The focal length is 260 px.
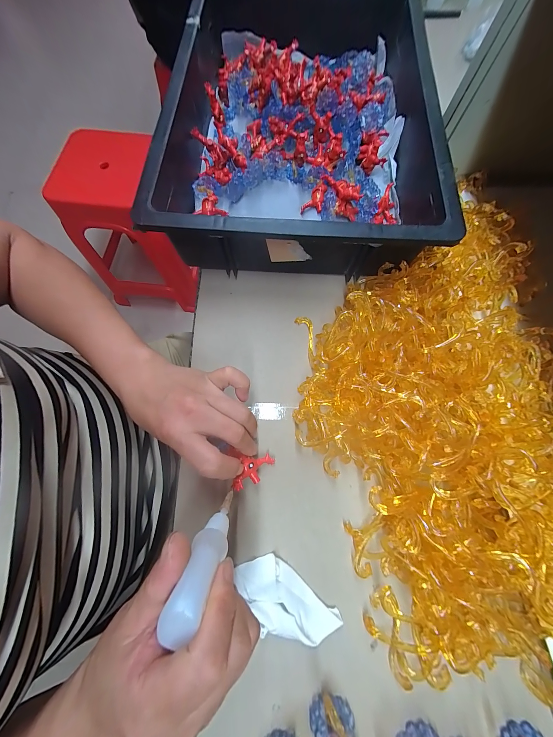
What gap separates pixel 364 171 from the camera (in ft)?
1.086

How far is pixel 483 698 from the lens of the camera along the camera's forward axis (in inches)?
9.14

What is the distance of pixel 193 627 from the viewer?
134 millimetres

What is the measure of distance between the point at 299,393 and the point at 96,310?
0.741 feet

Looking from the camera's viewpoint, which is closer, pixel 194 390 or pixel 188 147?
pixel 194 390

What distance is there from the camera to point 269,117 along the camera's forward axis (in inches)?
13.16

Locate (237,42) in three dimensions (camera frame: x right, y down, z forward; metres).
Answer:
(-0.068, -0.559, 0.412)

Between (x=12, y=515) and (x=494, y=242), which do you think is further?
(x=494, y=242)

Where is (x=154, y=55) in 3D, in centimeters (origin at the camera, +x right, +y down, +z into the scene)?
(-50.1, -129.3, 99.4)

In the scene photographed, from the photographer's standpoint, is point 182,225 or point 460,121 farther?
point 460,121

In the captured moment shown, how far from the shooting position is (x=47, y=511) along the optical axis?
18.5cm

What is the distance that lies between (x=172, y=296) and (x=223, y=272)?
31.81 inches

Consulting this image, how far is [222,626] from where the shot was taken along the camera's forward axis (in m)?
0.137

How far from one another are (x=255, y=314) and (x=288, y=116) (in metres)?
0.279

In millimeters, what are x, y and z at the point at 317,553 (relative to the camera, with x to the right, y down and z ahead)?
(38, 173, 253)

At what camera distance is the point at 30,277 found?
247mm

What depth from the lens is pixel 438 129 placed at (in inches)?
10.48

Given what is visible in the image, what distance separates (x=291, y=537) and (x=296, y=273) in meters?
0.291

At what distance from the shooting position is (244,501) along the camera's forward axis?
0.859 ft

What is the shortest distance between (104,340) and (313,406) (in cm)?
21.5

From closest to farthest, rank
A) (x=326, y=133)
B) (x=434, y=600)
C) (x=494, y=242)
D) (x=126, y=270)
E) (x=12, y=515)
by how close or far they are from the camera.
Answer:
1. (x=12, y=515)
2. (x=434, y=600)
3. (x=494, y=242)
4. (x=326, y=133)
5. (x=126, y=270)

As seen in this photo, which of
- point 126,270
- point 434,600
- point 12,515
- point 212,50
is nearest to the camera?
point 12,515

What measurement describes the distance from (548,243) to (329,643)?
0.491m
